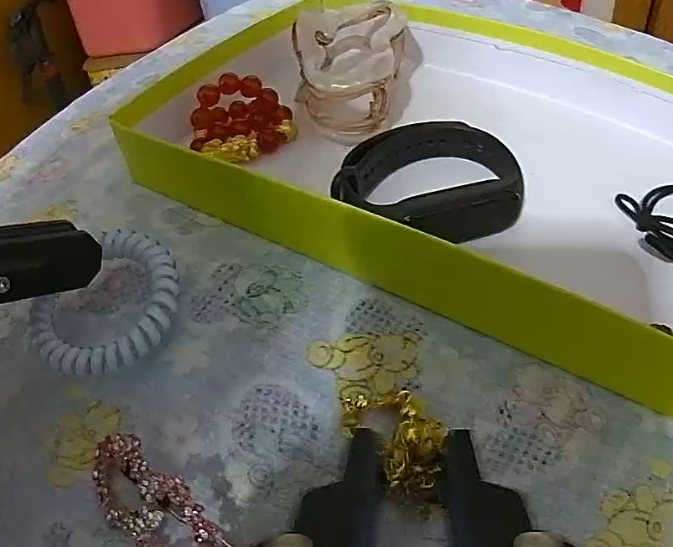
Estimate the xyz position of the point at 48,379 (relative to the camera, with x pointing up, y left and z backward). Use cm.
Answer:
(-3.3, 9.9, -15.3)

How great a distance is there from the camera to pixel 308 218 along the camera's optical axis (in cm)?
15.5

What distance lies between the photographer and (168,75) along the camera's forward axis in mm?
214

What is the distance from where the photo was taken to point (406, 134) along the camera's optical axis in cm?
18.8

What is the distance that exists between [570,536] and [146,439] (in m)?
0.116

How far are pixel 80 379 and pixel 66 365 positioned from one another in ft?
0.036

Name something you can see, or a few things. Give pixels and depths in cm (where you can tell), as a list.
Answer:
- pink rhinestone clip [151,503]: 11.8 cm
- pale blue coil hair tie [111,352]
- gold chain [411,444]
- lime-green tray [494,293]: 12.8 cm

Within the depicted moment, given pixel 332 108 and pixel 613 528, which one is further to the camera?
pixel 332 108

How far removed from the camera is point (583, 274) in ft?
0.507

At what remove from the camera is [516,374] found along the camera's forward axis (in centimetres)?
13.5

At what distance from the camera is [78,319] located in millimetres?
168

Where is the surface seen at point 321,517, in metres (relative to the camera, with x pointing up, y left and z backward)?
(-0.043, 0.004, -0.085)

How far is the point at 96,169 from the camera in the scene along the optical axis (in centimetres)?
23.0

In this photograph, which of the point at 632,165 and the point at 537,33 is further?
the point at 537,33

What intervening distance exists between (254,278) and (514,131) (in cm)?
12.9

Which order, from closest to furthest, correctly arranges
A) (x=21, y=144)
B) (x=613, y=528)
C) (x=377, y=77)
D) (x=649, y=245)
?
(x=613, y=528) < (x=649, y=245) < (x=377, y=77) < (x=21, y=144)

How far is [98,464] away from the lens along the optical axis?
12.8 cm
